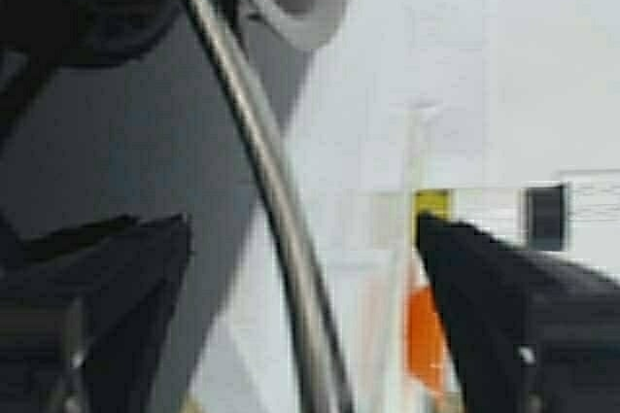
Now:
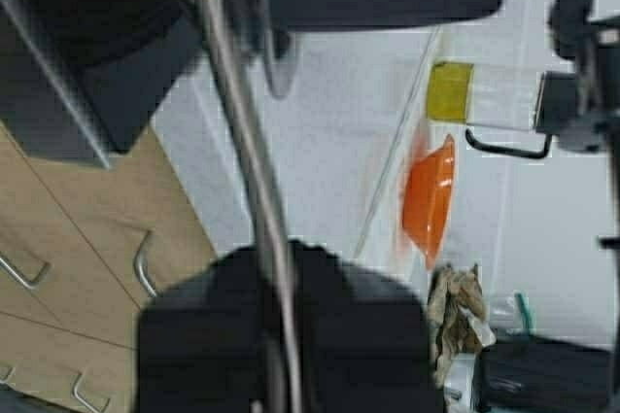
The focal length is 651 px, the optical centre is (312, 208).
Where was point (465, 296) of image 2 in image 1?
out of view
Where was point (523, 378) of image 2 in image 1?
out of view
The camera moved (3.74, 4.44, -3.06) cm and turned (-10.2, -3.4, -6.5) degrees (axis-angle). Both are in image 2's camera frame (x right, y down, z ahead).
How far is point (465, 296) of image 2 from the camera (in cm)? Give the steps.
Same point in image 1: out of view, so can't triangulate
Depth by eye ≈ 121.0 cm
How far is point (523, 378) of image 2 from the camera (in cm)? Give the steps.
Same point in image 1: out of view, so can't triangulate
Depth by eye ≈ 124.7 cm
